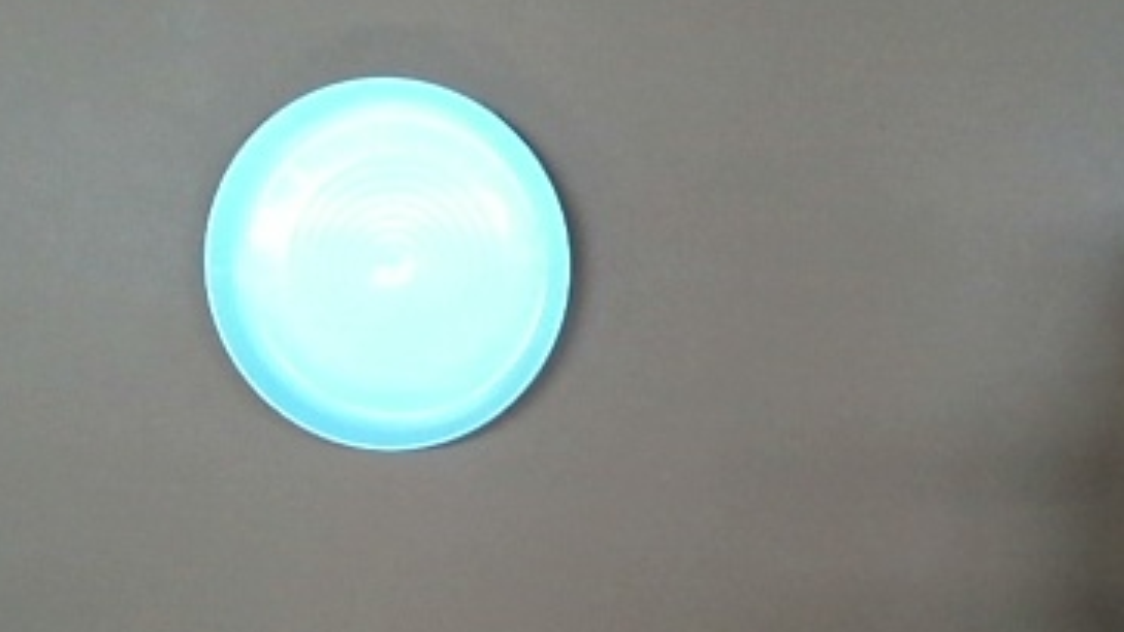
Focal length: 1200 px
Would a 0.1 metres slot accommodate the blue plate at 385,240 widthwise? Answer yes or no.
no
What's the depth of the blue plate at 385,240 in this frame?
23.9 inches
